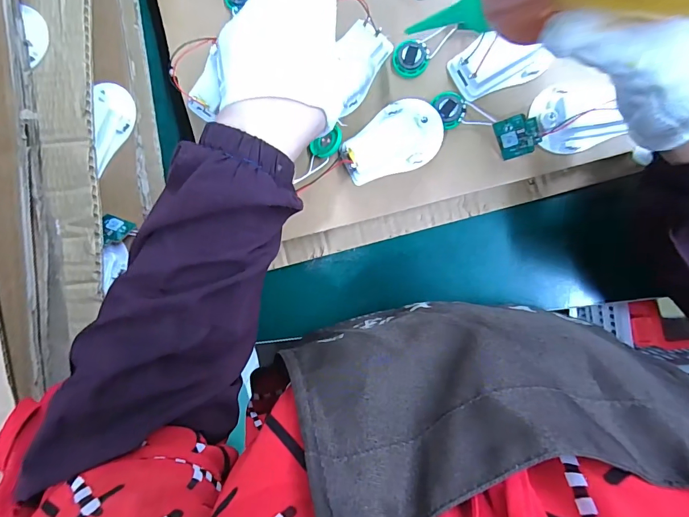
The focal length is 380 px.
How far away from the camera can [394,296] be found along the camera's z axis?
0.342 metres

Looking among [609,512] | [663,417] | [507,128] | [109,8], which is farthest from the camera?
[109,8]

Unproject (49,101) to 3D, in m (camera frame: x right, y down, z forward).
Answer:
(-0.229, -0.122, 0.297)

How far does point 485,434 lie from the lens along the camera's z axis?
15.9 centimetres

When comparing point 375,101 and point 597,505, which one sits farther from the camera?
point 375,101

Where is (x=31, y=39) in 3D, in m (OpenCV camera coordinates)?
(-0.239, -0.167, 0.292)

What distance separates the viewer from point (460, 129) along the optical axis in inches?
11.98

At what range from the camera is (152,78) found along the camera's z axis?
358mm

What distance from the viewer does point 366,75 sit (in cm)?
28.4

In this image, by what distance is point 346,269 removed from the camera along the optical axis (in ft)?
1.123

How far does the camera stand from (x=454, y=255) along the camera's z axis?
0.336 meters

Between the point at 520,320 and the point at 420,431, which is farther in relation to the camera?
the point at 520,320

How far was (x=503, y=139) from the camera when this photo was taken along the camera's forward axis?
0.287 metres

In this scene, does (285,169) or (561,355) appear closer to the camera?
(561,355)

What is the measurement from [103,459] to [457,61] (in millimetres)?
347

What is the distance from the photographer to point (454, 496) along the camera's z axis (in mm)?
148

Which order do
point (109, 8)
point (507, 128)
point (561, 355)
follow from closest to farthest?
point (561, 355)
point (507, 128)
point (109, 8)

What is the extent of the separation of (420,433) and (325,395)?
5.1 cm

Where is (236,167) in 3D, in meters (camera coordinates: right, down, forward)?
(-0.060, -0.050, 0.212)

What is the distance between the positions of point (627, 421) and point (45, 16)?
463 millimetres

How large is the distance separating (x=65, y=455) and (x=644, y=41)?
1.090 ft

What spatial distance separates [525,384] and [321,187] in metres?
0.208

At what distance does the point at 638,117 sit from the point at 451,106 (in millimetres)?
132
